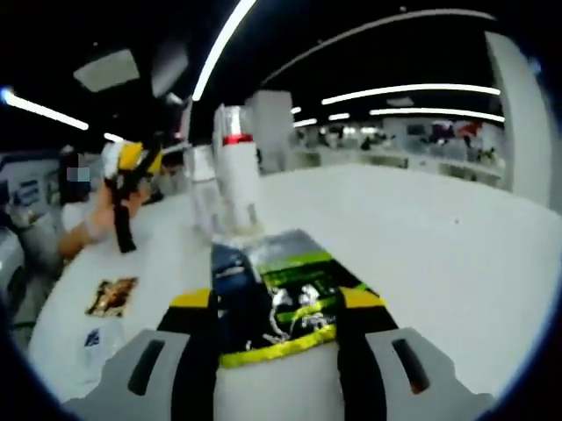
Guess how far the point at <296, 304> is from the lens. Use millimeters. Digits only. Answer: 122
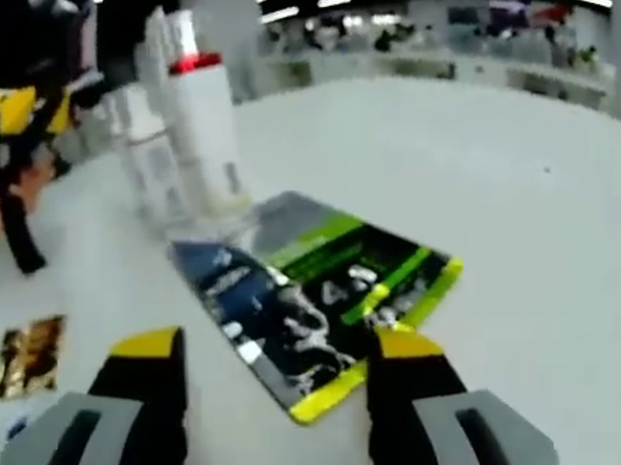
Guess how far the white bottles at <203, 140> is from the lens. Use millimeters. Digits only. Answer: 207
